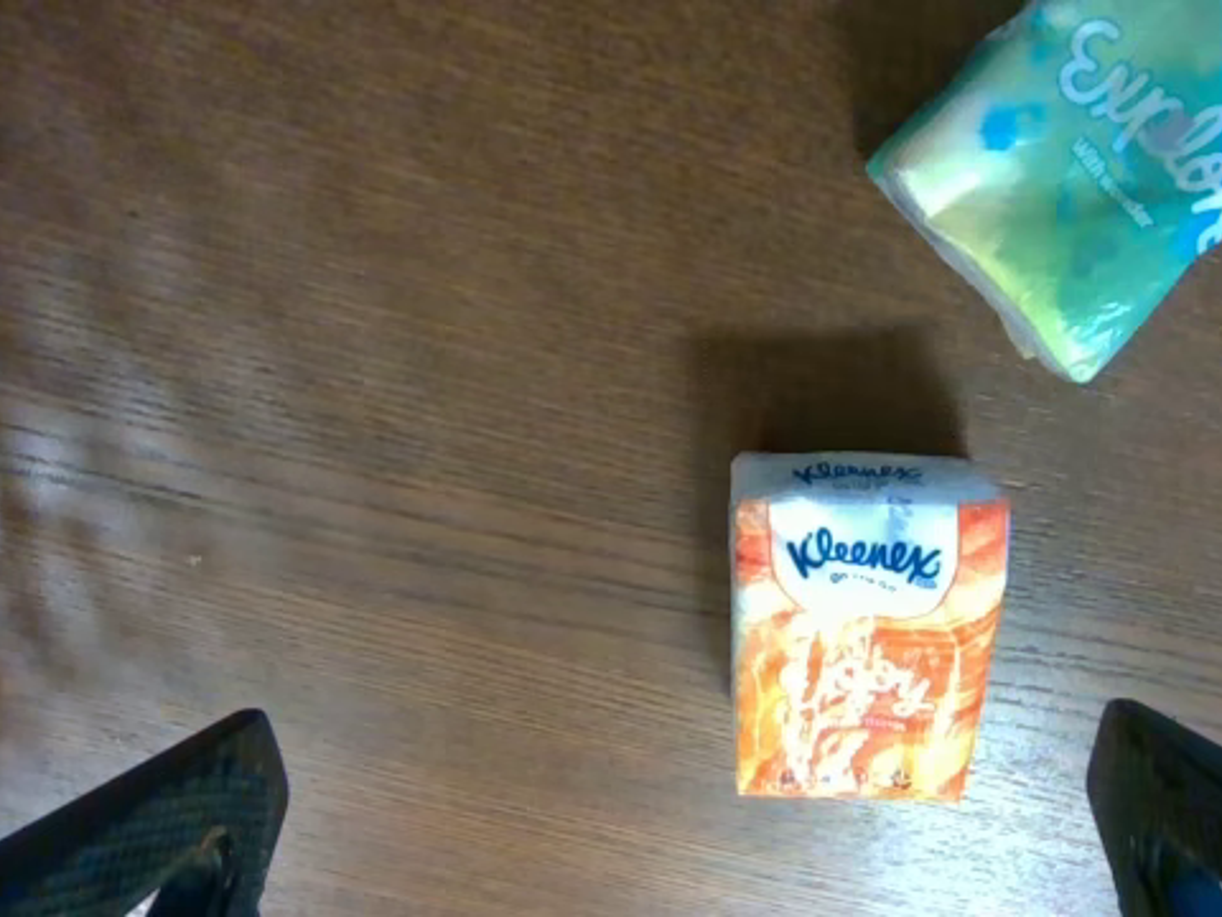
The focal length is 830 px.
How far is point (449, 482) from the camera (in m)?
0.186
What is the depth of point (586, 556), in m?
0.192
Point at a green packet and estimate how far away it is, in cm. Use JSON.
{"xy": [1134, 118], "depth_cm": 12.7}
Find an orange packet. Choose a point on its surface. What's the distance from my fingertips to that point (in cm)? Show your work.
Where the fingertips would meet: pixel (684, 752), depth ≈ 9.5 cm
Orange packet: pixel (869, 531), depth ≈ 15.5 cm
Forward = object depth − fingertip depth = 15.5 − 9.5 = 6.0 cm
Right of the fingertips ≈ 3.4 cm
Down from the fingertips ≈ -2.0 cm
Straight-line distance = √(forward² + right² + down²) = √(6.0² + 3.4² + (-2.0)²) = 7.2 cm
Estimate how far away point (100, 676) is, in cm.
20.9
